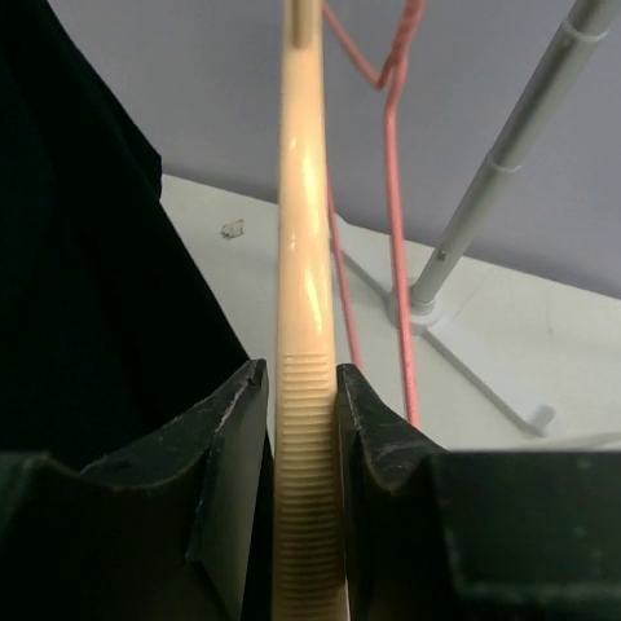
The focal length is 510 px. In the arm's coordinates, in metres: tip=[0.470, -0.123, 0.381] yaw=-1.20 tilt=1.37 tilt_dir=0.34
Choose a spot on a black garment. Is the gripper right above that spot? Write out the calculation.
Black garment: at (71, 326)
Going straight down, the gripper lands at: (300, 372)
Gap right in the image ≈ -0.092 m
Gap up in the image ≈ 0.040 m
Image right, in the arm's axes = (cos(yaw), sin(yaw)) = (cos(-1.20), sin(-1.20)) = (0.362, -0.932)
Image up, in the arm's axes = (-sin(yaw), cos(yaw)) = (0.932, 0.362)
Move = gap right × image right + gap up × image up = -0.092 × (0.362, -0.932) + 0.040 × (0.932, 0.362) = (0.004, 0.100) m
Target = tip + move = (0.470, -0.123) + (0.004, 0.100) = (0.474, -0.023) m
Distance to move = √(0.004² + 0.100²) = 0.100 m
Lined up (within 0.02 m)? 0.100 ≥ 0.02, so no
